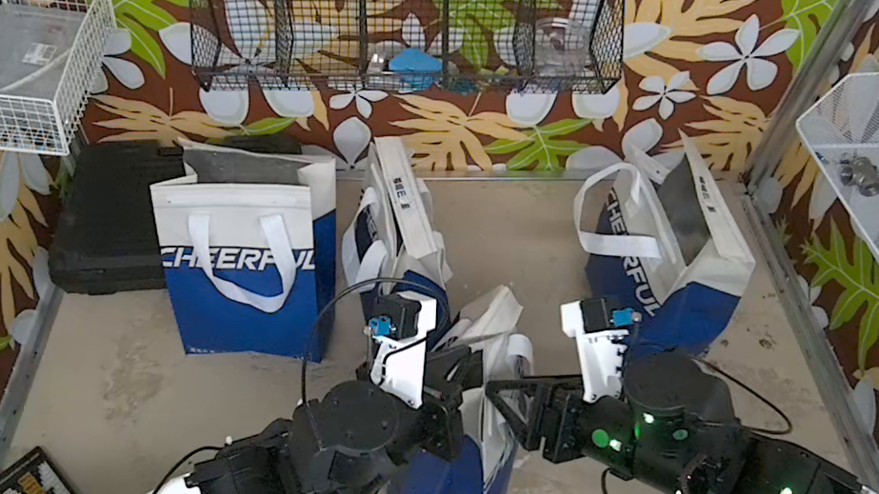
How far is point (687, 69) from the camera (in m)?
1.10
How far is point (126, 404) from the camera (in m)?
0.96
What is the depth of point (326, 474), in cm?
49.9
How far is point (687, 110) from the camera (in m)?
1.16
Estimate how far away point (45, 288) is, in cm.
113.1
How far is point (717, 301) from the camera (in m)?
0.86
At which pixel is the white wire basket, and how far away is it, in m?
(9, 72), 0.858 m
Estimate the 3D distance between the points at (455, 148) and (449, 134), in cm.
3.4
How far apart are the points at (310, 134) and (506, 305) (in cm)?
57.3
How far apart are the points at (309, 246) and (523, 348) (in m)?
0.28
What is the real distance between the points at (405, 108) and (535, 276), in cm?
35.0
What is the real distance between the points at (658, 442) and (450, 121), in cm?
75.5
